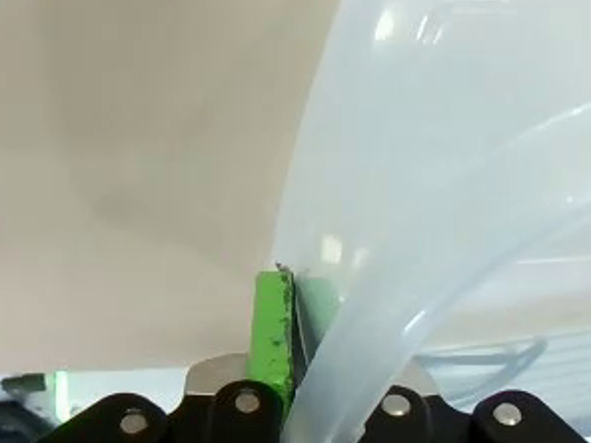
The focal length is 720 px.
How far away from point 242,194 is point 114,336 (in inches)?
3.55

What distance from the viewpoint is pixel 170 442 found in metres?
0.108

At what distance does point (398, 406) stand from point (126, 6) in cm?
11.2

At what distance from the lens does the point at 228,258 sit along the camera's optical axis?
0.248 metres

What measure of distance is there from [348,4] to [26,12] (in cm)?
8.0

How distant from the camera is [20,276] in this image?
238 millimetres

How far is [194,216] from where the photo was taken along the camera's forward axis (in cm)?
22.8

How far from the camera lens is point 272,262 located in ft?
0.823

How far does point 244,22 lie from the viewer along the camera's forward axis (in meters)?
0.176

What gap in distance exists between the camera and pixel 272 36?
181 millimetres

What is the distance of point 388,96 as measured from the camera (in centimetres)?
18.6

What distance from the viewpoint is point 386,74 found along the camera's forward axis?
0.183 m

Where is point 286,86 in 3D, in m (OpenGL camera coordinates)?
(-0.002, 0.036, -0.193)

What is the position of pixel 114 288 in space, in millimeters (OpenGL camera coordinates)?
(-64, -24, -251)

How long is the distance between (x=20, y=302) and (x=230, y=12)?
0.455ft

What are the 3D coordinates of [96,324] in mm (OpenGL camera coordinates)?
(-74, -40, -265)

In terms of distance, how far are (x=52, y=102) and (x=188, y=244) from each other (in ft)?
0.241
